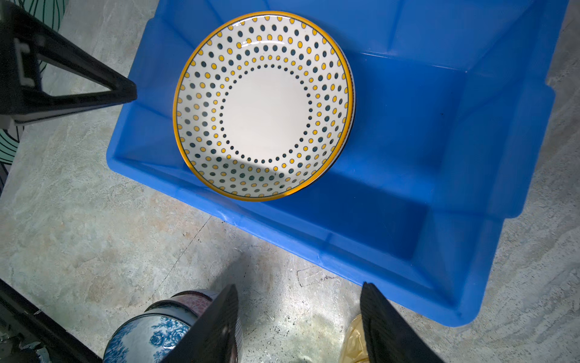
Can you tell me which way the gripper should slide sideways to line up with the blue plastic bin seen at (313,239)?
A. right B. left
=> A
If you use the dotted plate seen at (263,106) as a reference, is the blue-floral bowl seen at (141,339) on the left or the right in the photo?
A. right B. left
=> B
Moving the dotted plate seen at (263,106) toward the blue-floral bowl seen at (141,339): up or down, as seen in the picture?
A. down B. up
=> A
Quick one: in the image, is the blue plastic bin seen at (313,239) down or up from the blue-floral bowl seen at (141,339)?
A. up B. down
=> A
